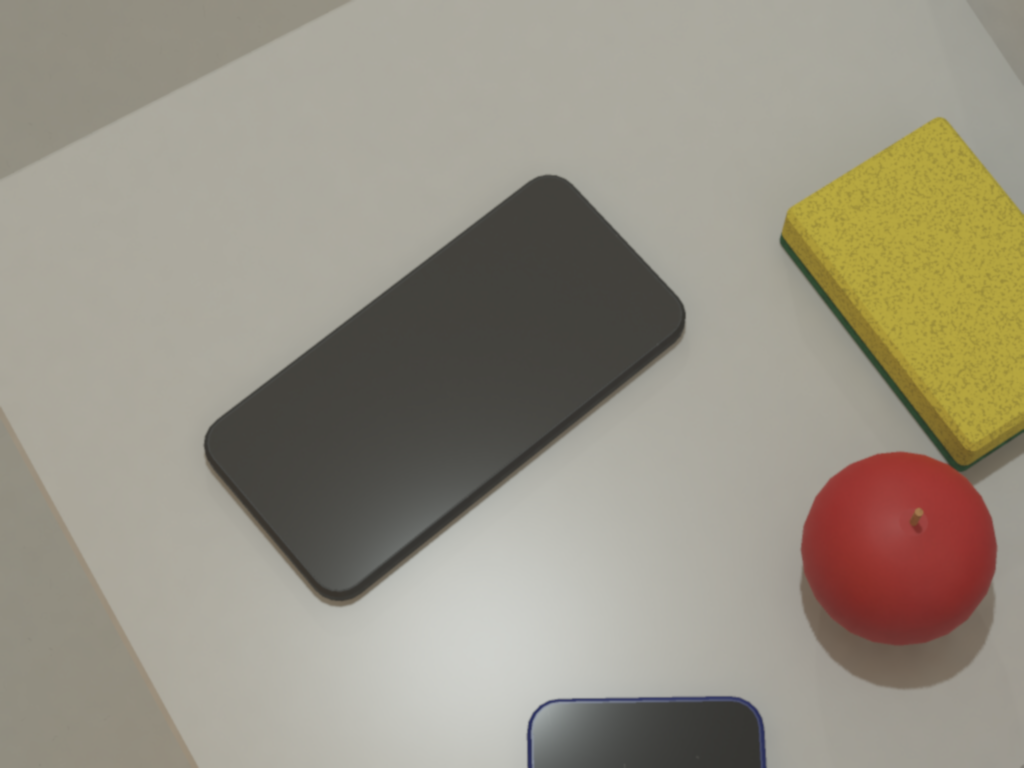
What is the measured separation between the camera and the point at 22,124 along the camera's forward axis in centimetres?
186.6

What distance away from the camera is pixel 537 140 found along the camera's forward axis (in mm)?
822

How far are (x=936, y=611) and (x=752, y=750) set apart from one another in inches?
2.93

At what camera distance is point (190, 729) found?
29.42 inches

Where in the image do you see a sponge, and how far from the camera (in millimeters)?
(926, 284), 777 millimeters

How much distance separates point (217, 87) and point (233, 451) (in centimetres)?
14.1

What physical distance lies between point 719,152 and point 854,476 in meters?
0.15

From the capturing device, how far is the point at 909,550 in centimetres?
71.1

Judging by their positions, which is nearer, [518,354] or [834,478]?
[834,478]

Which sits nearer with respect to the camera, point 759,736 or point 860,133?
point 759,736

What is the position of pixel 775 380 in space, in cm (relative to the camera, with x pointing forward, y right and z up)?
(79.1, 9.0, 0.1)

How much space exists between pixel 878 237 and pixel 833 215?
17mm

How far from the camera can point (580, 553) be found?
30.26 inches

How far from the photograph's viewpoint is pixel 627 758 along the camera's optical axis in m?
0.74

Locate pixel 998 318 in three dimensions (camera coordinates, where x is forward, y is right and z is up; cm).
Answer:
(77.2, 16.2, 2.2)

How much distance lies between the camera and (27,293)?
0.80m

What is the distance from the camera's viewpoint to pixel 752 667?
75.5cm
